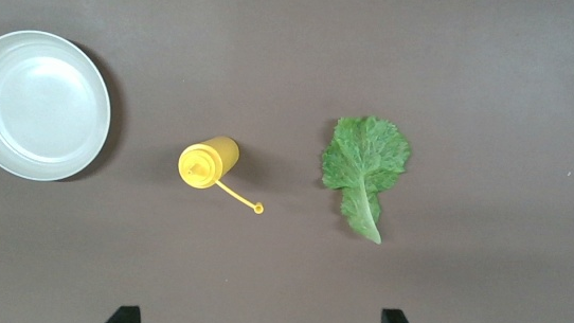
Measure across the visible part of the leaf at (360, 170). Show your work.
Real size ≈ 14.2 cm
Edges: (345, 216), (378, 118)
Size in pixels = √((378 - 345)² + (216 - 118)²) = 103 px
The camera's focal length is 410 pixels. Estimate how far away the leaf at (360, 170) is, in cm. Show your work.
Distance from the camera = focal length × real size / size in pixels = 410 × 14.2 / 103 = 56.5 cm
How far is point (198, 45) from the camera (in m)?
0.552
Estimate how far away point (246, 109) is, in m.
0.566
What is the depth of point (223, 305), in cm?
61.4
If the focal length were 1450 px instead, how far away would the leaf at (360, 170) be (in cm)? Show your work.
Distance from the camera = focal length × real size / size in pixels = 1450 × 14.2 / 103 = 199.9 cm
